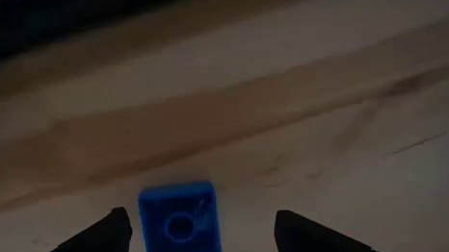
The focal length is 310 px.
**What lateral offset separates the blue block from the gripper's fingertips? Answer in a sentence.**
Measured left/right from the fingertips, the blue block sits 0.5 inches left.

**What is the remaining forward travel for the fingers to reach the blue block? Answer in a sentence.**
The forward distance from the fingertips along the gripper's axis to the blue block is 1.0 inches.

